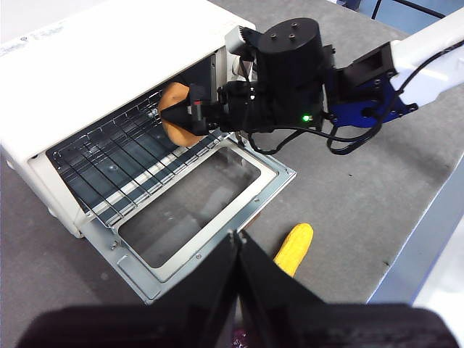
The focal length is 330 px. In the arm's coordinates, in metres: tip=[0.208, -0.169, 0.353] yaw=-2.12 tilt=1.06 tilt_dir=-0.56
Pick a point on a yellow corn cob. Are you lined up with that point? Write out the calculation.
Yellow corn cob: pixel (293, 249)
Going straight down, the gripper lands: below the image
Gap right in the image ≈ 0.079 m
Gap up in the image ≈ 0.158 m
Image right, in the arm's axes = (cos(yaw), sin(yaw)) = (cos(-2.12), sin(-2.12)) = (-0.522, -0.853)
Image up, in the arm's axes = (-sin(yaw), cos(yaw)) = (0.853, -0.522)
Move = gap right * image right + gap up * image up = 0.079 * (-0.522, -0.853) + 0.158 * (0.853, -0.522) = (0.094, -0.150) m
Target = tip + move = (0.208, -0.169) + (0.094, -0.150) = (0.302, -0.319) m
Distance to move = sqrt(0.094^2 + (-0.150)^2) = 0.177 m
Lined up (within 0.02 m)? 0.177 >= 0.02, so no
